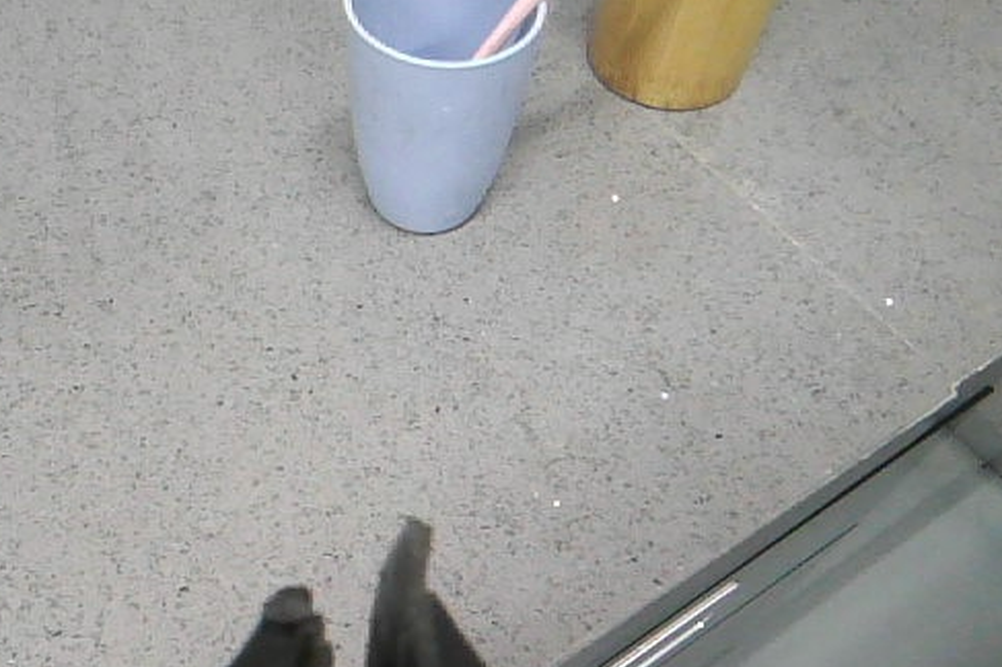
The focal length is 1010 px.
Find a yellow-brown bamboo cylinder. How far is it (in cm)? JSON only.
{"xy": [673, 44], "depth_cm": 48.5}
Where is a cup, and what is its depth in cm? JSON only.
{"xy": [435, 110], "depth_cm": 39.0}
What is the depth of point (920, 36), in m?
0.55
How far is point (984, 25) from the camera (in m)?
0.55
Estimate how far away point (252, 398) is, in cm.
42.1
